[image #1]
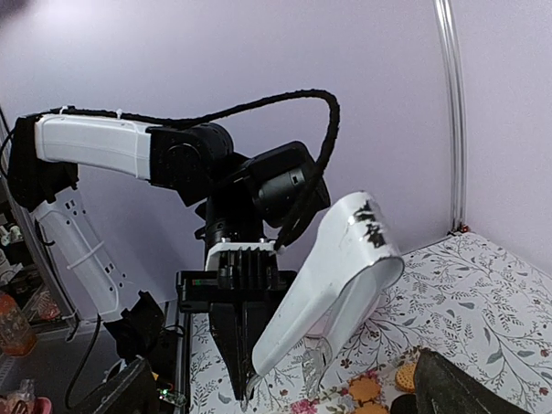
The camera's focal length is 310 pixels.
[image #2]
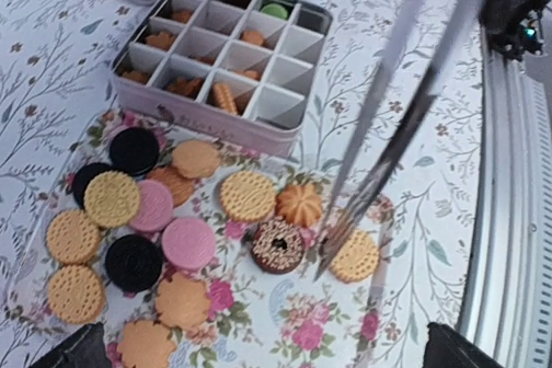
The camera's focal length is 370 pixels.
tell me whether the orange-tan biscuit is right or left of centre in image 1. right
